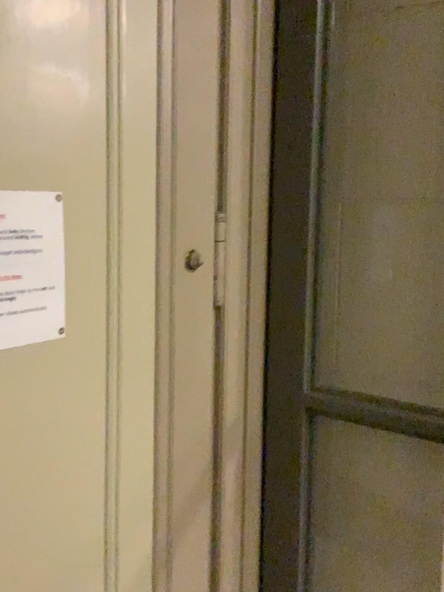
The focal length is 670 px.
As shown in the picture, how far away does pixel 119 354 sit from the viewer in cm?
146

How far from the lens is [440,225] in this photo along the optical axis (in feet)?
5.97

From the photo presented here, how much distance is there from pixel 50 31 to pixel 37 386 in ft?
2.25

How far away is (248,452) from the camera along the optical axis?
6.24ft

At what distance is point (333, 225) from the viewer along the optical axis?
1.87m

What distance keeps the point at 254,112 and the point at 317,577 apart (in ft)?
4.64

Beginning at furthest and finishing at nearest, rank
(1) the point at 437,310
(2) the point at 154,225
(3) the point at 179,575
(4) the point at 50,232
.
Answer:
(1) the point at 437,310 → (3) the point at 179,575 → (2) the point at 154,225 → (4) the point at 50,232

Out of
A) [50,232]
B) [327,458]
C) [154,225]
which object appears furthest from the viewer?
[327,458]

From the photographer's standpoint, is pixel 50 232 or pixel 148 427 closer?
pixel 50 232

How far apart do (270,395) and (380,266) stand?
1.58 feet

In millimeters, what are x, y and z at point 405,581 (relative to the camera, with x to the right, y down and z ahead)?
(527, 818, 1963)

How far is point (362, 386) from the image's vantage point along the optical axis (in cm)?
197

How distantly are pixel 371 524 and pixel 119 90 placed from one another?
4.66ft

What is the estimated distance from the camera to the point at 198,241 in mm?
1656

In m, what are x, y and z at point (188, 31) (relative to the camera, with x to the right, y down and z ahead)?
(-0.08, -0.62, 1.55)

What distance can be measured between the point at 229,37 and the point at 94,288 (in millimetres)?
761

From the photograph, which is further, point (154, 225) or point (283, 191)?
point (283, 191)

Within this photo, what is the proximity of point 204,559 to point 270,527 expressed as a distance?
0.24 m

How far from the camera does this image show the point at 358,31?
1.85 metres

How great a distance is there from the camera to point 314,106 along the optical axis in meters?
1.72

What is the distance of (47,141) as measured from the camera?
1.27m

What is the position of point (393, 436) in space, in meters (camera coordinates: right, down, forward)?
(0.48, 0.40, 1.92)

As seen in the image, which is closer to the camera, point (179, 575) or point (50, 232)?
point (50, 232)
